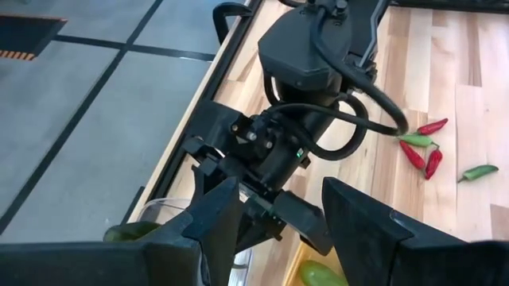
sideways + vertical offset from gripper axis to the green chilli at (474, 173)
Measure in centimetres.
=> right 32.2 cm and down 11.8 cm
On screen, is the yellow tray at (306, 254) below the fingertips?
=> yes
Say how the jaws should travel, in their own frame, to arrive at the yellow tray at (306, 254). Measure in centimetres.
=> right 5.6 cm, down 20.1 cm and forward 17.9 cm
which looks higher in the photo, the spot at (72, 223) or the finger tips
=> the finger tips
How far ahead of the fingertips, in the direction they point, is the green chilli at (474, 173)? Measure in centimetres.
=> roughly 25.7 cm
